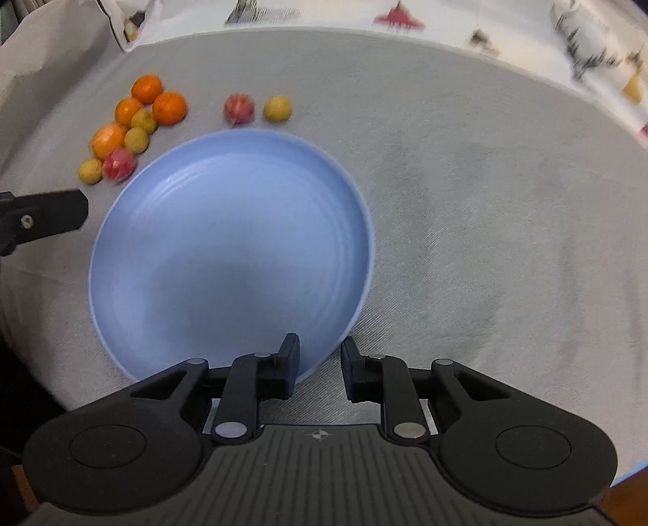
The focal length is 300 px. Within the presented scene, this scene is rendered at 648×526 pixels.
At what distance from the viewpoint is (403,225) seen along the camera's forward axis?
8.18 inches

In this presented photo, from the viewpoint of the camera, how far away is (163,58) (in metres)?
0.298

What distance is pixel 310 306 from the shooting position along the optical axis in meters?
0.165

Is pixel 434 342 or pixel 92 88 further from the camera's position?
pixel 92 88

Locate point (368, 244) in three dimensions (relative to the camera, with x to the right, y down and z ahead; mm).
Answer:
(26, -15, 164)

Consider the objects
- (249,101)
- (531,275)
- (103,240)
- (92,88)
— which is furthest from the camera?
(92,88)

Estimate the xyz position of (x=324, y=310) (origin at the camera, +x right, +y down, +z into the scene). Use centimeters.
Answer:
(0.1, 2.1, 16.3)

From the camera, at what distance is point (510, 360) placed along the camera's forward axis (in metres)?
0.170

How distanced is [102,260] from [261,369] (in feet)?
0.532

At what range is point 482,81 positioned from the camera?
0.335m

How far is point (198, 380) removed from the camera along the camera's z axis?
0.257 feet

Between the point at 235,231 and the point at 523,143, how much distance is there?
33.7cm

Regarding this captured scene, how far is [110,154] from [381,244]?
243mm

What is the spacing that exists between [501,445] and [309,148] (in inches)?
7.78

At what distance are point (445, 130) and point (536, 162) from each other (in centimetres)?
12.5

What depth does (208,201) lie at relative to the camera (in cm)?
20.4

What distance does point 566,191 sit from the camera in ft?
0.842

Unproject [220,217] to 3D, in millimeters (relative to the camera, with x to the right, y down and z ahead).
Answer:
(-71, -37, 201)

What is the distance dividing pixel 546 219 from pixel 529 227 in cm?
3.6

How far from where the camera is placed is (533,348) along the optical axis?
0.174 meters

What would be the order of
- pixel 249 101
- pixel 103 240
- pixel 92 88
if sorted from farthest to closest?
pixel 92 88, pixel 249 101, pixel 103 240

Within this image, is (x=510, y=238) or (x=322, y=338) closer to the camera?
(x=322, y=338)

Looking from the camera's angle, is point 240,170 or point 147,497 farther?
point 240,170
